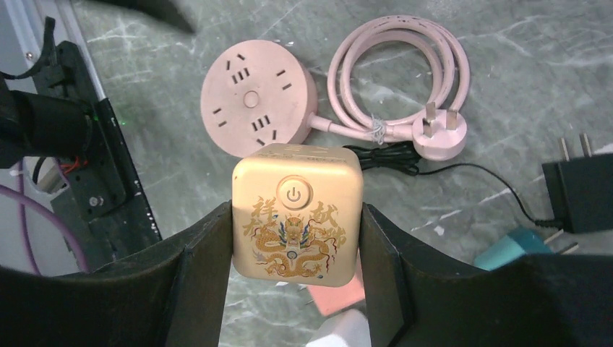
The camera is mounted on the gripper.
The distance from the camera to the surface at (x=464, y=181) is 9.6 inches.
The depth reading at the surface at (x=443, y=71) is 9.7 inches.
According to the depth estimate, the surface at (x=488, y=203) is 9.4 inches from the camera.
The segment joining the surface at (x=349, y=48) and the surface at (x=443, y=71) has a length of 3.0 inches.
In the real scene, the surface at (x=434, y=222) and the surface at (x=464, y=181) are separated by 1.6 inches, point to point.
